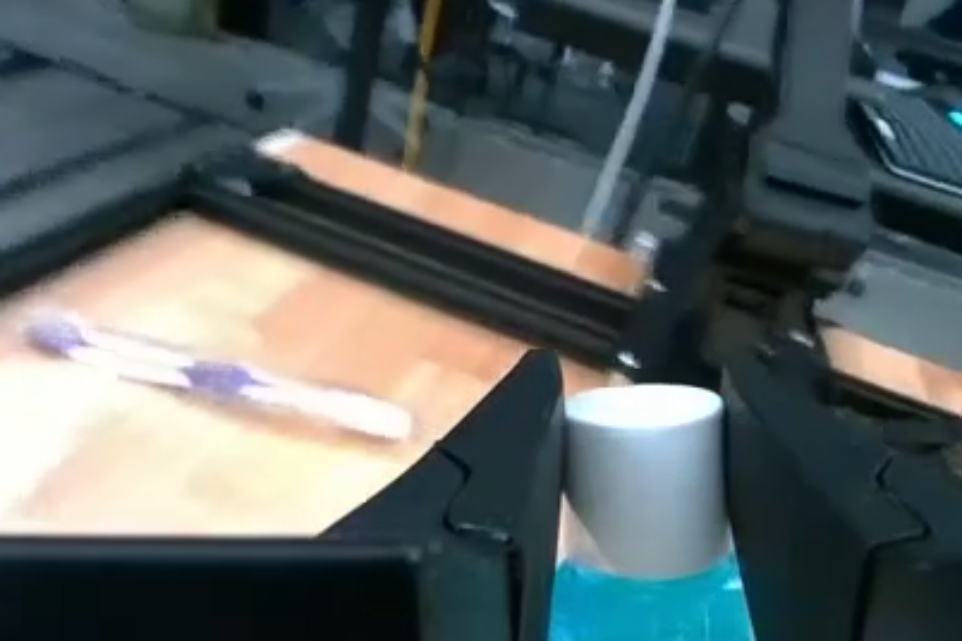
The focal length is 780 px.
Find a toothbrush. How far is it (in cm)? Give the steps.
Location: (139, 359)
Edges: (27, 328), (410, 430)
Apparent span = √((410 − 27)² + (430 − 328)²) = 396 px
Actual span ≈ 19.5 cm
Distance from the camera = focal length × actual span ÷ apparent span = 780 × 19.5 ÷ 396 = 38.4 cm
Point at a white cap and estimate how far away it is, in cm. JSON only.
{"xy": [623, 510], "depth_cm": 9.3}
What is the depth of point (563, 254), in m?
0.597
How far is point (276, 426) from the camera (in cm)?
36.9
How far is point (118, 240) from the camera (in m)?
0.463
